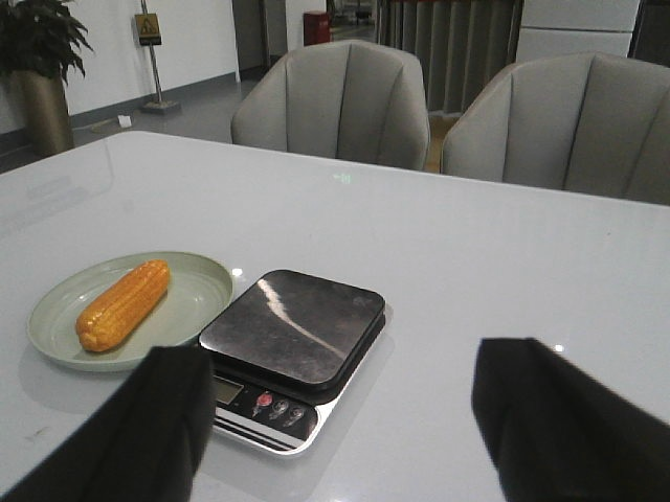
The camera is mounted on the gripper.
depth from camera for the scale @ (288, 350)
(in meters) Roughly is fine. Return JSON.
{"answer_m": 0.44}
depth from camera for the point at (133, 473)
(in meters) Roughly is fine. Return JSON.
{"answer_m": 0.07}
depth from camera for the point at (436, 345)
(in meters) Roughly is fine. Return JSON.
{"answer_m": 0.50}
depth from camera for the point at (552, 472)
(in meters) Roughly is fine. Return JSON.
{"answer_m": 0.07}
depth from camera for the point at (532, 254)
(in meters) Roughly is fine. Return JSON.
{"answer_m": 0.66}
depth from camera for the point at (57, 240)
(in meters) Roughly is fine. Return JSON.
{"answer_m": 0.71}
